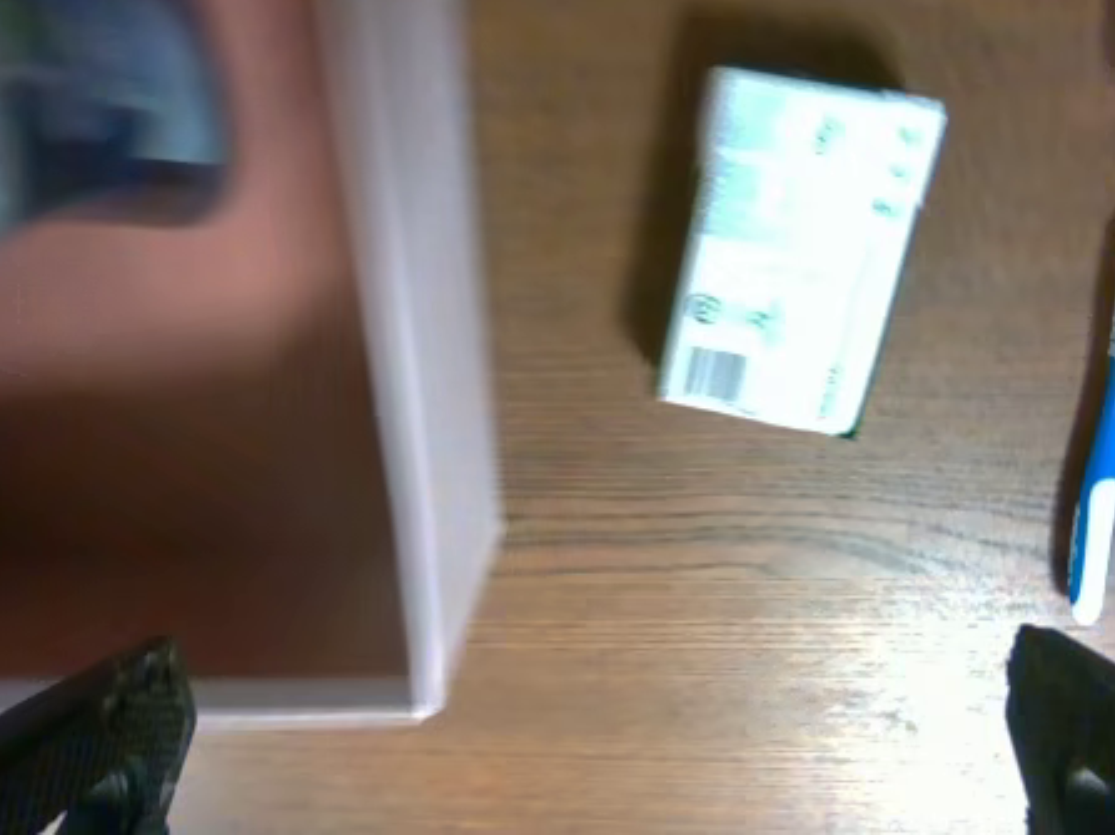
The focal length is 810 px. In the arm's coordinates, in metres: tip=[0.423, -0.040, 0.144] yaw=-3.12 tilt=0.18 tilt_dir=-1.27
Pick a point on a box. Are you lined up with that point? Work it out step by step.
Box: at (816, 148)
Spot straight below the gripper: (607, 368)
Gap right in the image ~ 0.051 m
Gap up in the image ~ 0.064 m
Image right, in the arm's axes = (cos(yaw), sin(yaw)) = (cos(-3.12), sin(-3.12)) = (-1.000, -0.022)
Image up, in the arm's axes = (-sin(yaw), cos(yaw)) = (0.022, -1.000)
Move = gap right * image right + gap up * image up = 0.051 * (-1.000, -0.022) + 0.064 * (0.022, -1.000) = (-0.050, -0.065) m
Target = tip + move = (0.423, -0.040) + (-0.050, -0.065) = (0.373, -0.105) m
Distance to move = sqrt((-0.050)**2 + (-0.065)**2) = 0.082 m
Lined up (within 0.02 m)? 0.082 >= 0.02, so no
